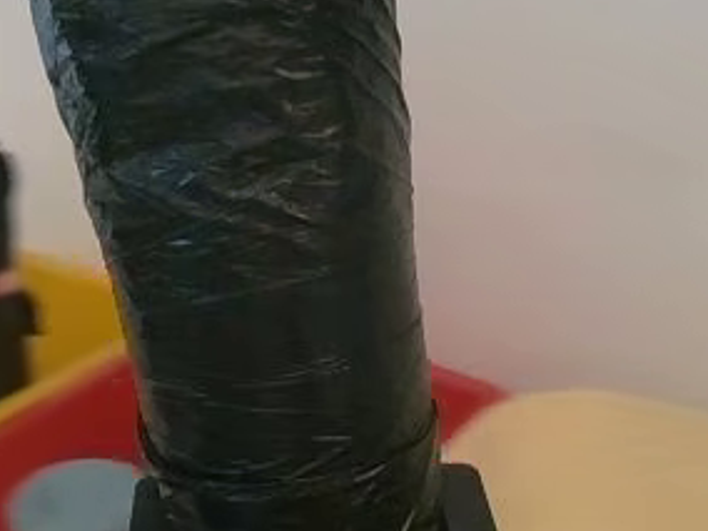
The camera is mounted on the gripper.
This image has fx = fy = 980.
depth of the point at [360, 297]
13.8 centimeters
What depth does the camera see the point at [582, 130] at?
44.8 centimeters
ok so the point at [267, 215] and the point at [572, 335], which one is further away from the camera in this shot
the point at [572, 335]
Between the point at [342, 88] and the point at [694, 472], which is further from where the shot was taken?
the point at [694, 472]
